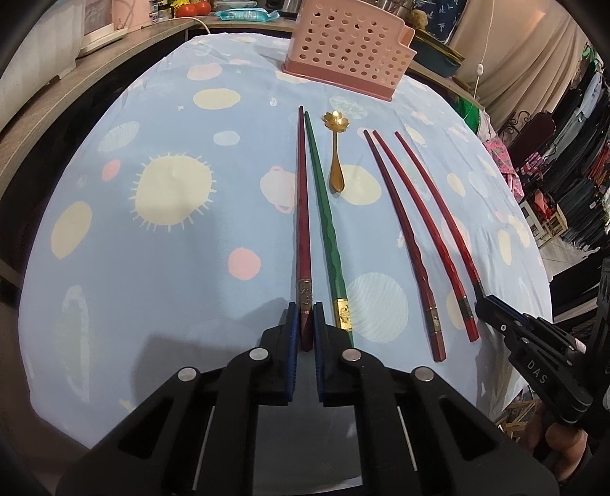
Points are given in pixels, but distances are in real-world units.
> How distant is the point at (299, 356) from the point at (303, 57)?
35.0 cm
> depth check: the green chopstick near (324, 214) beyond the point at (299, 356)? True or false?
true
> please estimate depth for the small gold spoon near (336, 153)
20.3 cm
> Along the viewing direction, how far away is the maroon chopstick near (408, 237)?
17.4 cm
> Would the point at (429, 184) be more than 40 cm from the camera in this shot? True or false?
false
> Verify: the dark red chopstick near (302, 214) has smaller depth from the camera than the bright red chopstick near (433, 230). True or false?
true
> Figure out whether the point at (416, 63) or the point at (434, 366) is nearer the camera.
the point at (434, 366)
